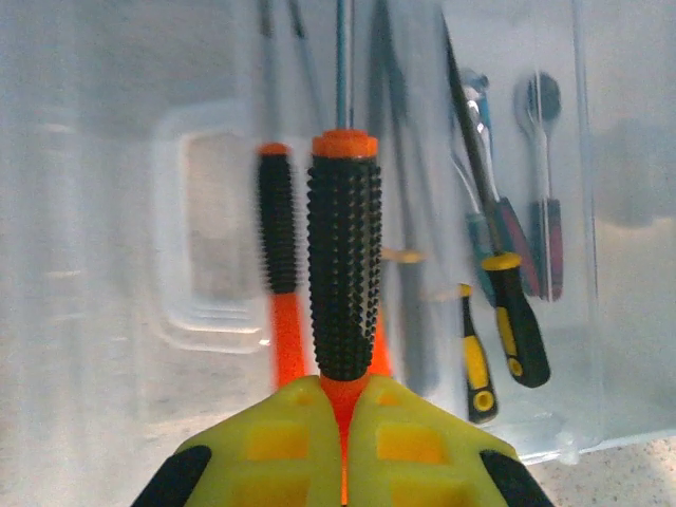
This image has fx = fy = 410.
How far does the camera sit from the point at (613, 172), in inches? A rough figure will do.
11 inches
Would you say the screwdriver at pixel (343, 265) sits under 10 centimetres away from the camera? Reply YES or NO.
YES
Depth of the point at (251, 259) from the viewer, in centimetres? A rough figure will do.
24 centimetres
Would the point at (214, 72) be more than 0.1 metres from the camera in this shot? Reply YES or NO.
YES
